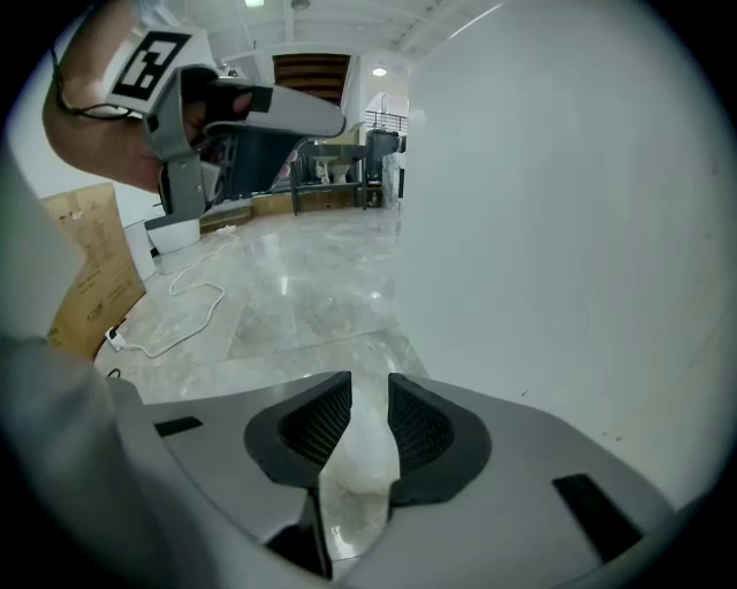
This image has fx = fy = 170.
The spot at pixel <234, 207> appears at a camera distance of 2.159 m.
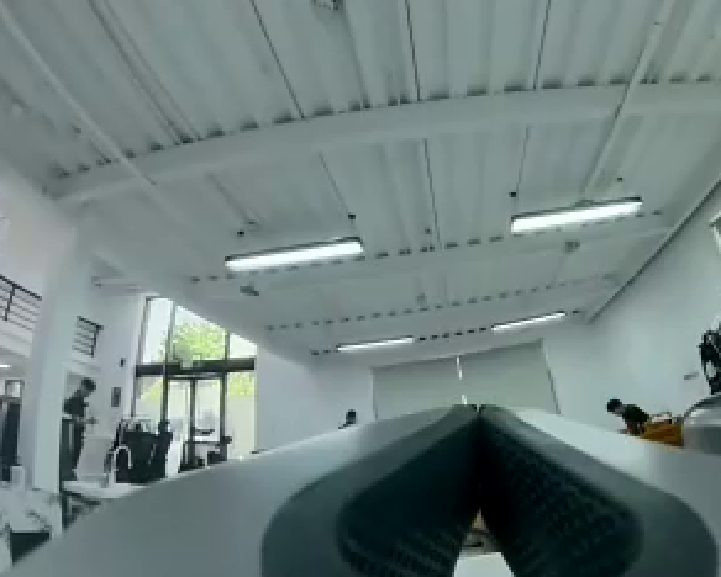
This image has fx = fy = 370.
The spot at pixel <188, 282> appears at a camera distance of 4.426 m.
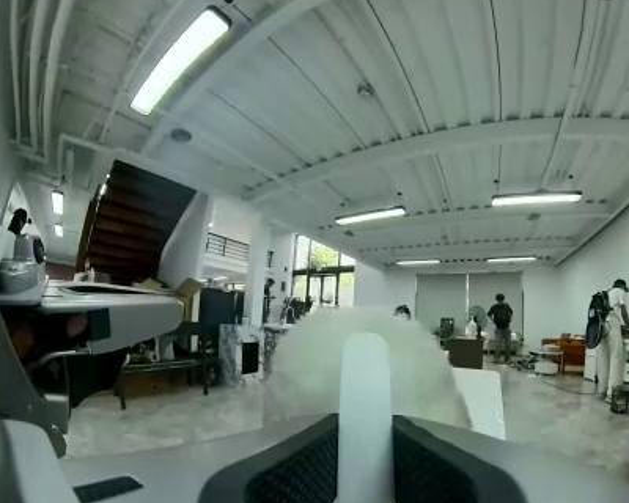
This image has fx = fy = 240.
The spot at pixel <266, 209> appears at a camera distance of 4.244 m.
